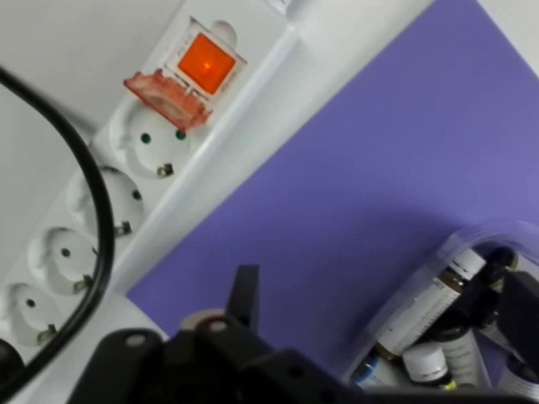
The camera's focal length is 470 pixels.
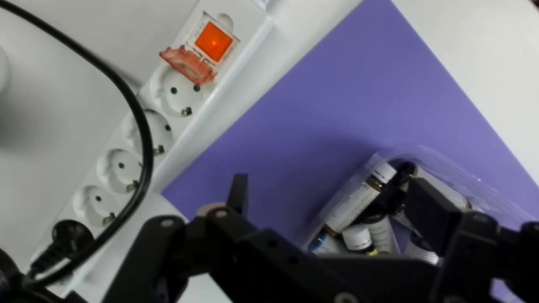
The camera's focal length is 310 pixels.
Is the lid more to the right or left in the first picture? right
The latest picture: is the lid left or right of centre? right
